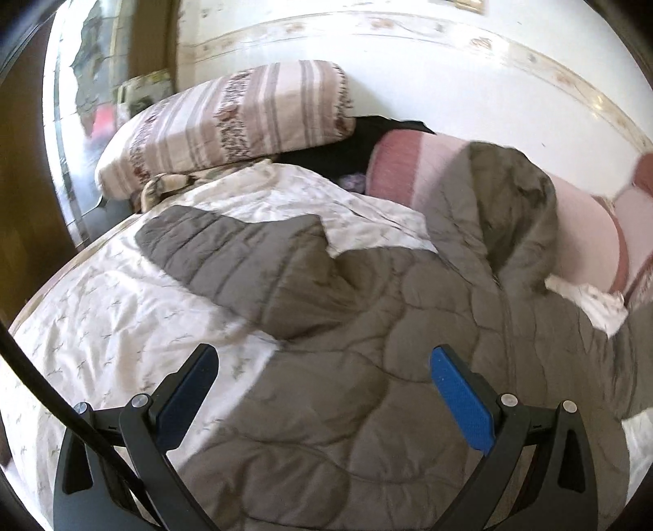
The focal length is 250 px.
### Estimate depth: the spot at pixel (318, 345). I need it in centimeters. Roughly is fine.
The spot at pixel (318, 345) sits about 23 cm away.

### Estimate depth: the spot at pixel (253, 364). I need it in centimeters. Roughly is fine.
The spot at pixel (253, 364) sits about 23 cm away.

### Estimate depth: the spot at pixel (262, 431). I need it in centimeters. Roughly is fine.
The spot at pixel (262, 431) sits about 15 cm away.

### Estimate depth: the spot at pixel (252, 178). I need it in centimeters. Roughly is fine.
The spot at pixel (252, 178) sits about 52 cm away.

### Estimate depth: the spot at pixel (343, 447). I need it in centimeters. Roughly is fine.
The spot at pixel (343, 447) sits about 15 cm away.

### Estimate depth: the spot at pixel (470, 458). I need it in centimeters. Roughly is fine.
The spot at pixel (470, 458) sits about 14 cm away.

